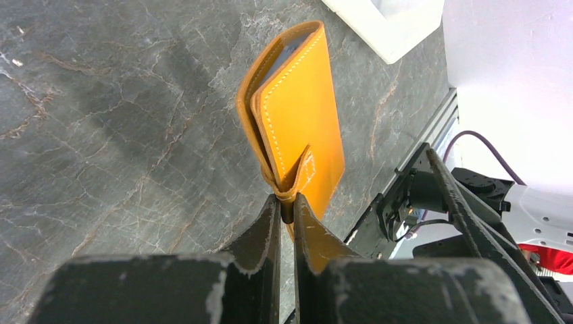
[request] Is pixel column 460, row 22 nearer to the camera than pixel column 190, row 136, or the other way round?
[reply] Pixel column 190, row 136 sits closer.
[request] Which has the larger depth value, pixel column 382, row 225 or pixel column 90, row 81?
[reply] Pixel column 382, row 225 is the more distant one.
[request] What's the range from the camera to pixel column 430, row 29 in millimeters?
[reply] It's roughly 330 mm from the lens.
[request] Depth of pixel column 67, row 17 from the viewer in millimeters?
[reply] Approximately 154 mm.
[request] Give the depth of pixel column 313, row 139 relative to the camera. I need it in millimeters.
[reply] Close to 148 mm.
[request] Now find how far pixel column 67, row 17 is from pixel column 90, row 81. I need it in millimeters.
[reply] It comes to 33 mm.
